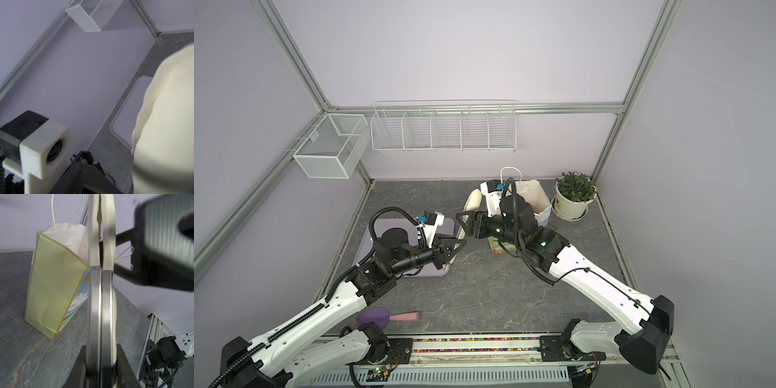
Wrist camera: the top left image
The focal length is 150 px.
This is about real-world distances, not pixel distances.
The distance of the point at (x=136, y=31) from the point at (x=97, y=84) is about 32.5 centimetres.
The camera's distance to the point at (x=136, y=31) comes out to 73.5 centimetres.
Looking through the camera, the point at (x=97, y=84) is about 71.5 centimetres away.
